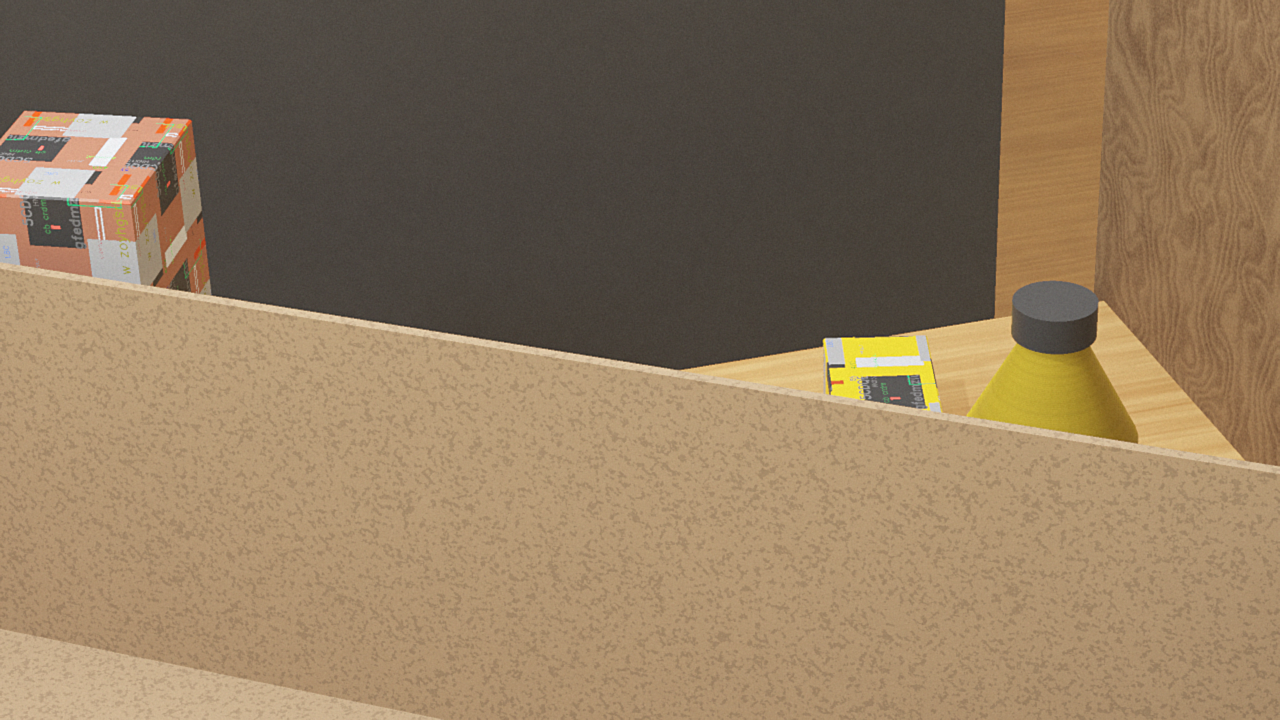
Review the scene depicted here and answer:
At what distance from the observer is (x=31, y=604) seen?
117.1cm

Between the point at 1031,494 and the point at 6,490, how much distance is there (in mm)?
410

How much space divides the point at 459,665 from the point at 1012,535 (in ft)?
0.757

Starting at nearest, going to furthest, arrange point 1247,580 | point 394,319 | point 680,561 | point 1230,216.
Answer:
point 1247,580 < point 680,561 < point 1230,216 < point 394,319

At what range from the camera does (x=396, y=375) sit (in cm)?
105.1

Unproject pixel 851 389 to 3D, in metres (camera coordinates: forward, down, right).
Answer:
(1.263, 0.013, 0.090)

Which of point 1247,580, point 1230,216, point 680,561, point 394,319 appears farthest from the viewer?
point 394,319

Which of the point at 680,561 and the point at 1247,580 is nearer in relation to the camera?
the point at 1247,580

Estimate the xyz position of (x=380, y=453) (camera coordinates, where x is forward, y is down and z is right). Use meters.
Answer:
(1.071, 0.034, -0.094)

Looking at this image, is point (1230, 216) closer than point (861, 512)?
No

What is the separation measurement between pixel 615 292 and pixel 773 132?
11.7 centimetres

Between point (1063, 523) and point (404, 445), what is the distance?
241 millimetres

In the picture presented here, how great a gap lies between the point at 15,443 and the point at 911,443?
1.181 ft

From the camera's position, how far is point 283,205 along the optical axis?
146.4 centimetres

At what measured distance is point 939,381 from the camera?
1.339 m

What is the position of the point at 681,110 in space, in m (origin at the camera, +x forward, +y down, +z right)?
(1.499, -0.126, 0.021)

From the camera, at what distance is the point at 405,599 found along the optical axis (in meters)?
1.100

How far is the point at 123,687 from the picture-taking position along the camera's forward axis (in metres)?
1.147

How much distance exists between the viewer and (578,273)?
1.528 m

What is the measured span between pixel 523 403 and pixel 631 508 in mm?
53

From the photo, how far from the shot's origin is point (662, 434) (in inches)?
40.26

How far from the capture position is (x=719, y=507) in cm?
102.9
